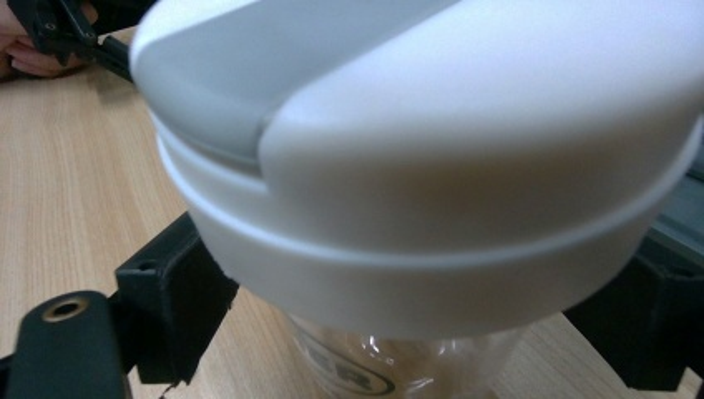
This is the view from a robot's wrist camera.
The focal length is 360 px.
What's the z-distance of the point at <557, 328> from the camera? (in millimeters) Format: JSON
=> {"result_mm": 130}
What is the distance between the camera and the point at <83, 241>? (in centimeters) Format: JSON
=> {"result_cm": 18}
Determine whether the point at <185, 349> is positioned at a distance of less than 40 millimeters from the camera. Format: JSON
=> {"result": false}
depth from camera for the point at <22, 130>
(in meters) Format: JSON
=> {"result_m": 0.26}
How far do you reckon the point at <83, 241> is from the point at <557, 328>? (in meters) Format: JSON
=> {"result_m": 0.21}
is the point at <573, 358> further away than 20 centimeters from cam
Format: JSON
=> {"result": false}
